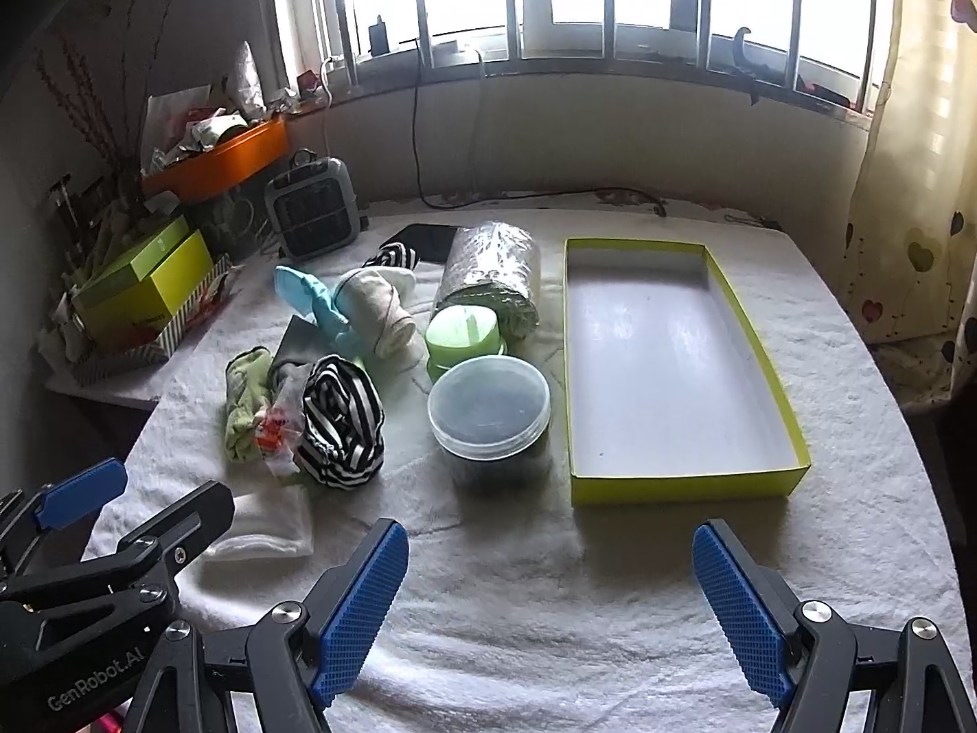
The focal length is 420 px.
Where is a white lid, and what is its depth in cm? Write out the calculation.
Location: (489, 407)
Edge pixels: (428, 408), (550, 408)
Size in pixels = 550 - 428 = 122 px
Real size ≈ 6.9 cm
Distance = focal length * real size / size in pixels = 420 * 6.9 / 122 = 23.8 cm
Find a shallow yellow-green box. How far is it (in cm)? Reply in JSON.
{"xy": [677, 407], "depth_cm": 29.8}
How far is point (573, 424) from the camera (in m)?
0.29
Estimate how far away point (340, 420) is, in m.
0.26
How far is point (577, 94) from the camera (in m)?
0.49
